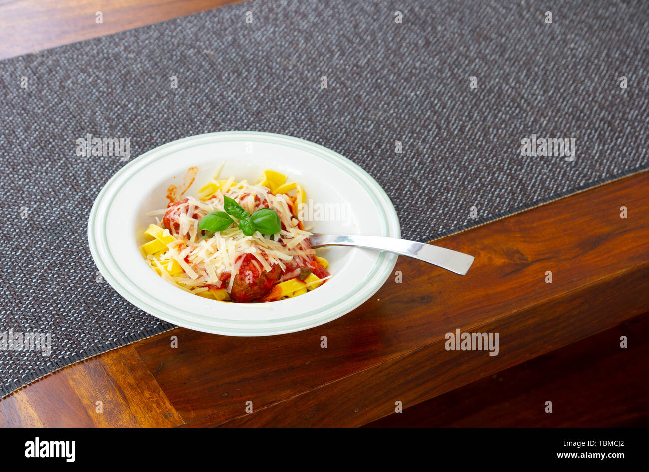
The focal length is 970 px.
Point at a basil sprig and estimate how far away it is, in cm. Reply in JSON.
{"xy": [244, 218], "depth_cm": 78.0}
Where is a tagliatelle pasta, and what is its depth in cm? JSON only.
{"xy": [236, 241], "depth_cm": 77.1}
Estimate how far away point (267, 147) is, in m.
0.859
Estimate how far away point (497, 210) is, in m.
0.908
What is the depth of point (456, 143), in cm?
98.2
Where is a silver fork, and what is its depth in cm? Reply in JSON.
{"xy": [401, 249], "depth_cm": 76.2}
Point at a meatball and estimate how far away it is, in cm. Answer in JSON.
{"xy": [253, 281], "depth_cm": 76.0}
